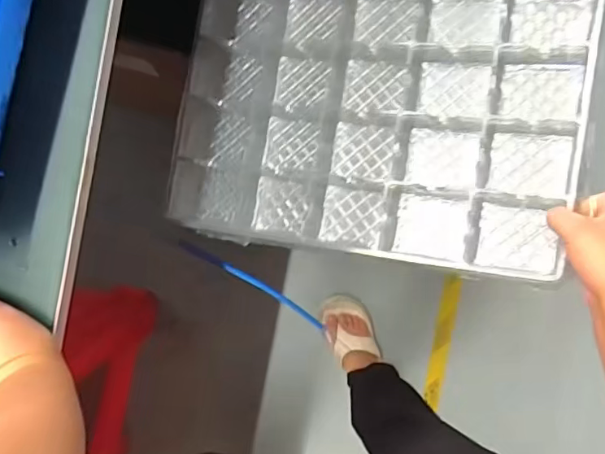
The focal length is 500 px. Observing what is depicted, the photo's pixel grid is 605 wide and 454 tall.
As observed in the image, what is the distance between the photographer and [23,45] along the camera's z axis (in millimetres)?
423

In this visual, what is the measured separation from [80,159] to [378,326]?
0.909m

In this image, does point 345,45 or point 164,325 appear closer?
point 345,45

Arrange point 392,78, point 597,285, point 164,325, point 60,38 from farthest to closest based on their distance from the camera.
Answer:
point 164,325 → point 392,78 → point 60,38 → point 597,285

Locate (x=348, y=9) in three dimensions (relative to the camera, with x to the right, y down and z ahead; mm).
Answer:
(55, -249, 574)

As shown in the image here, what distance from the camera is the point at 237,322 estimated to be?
122.2 cm

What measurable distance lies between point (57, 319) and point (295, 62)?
0.375 meters

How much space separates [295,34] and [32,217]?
0.353 m

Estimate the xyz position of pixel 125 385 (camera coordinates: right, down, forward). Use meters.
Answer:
(-0.360, 0.331, 1.114)

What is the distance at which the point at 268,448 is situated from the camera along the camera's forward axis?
1184 millimetres

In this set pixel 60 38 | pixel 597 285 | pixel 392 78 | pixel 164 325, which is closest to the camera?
pixel 597 285

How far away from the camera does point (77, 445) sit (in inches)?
13.95

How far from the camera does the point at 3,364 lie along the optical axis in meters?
0.400

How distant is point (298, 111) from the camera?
1.973 ft

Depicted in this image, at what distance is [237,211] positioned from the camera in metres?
0.620

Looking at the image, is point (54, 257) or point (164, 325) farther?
point (164, 325)

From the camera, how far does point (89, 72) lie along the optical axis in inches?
16.99

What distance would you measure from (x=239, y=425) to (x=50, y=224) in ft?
2.933

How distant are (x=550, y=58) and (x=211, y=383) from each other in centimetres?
101.8

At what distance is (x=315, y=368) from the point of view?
119.5 cm

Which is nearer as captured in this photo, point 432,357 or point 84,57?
point 84,57

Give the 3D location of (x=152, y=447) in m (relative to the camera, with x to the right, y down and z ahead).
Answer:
(-0.319, 0.485, 1.156)

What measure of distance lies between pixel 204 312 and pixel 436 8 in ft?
2.898
